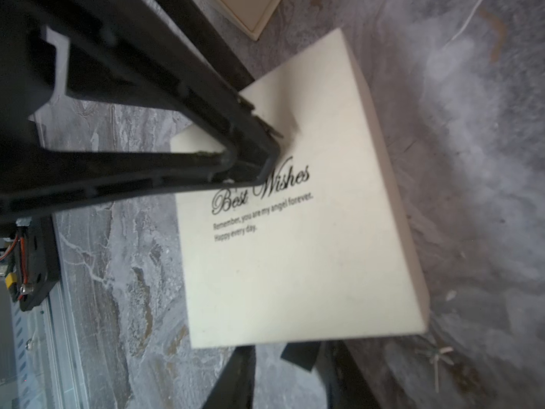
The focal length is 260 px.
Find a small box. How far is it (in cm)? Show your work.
Position in the image: (300, 261)
Edge pixels: (283, 64), (311, 339)
Size in pixels = sqrt((311 - 283)^2 + (339 - 64)^2) = 276 px
Physical size: about 8.0 cm
Distance = focal length * physical size / size in pixels = 260 * 8.0 / 276 = 7.5 cm
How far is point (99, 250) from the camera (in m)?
0.203
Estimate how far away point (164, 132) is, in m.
0.172
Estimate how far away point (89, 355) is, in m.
0.197
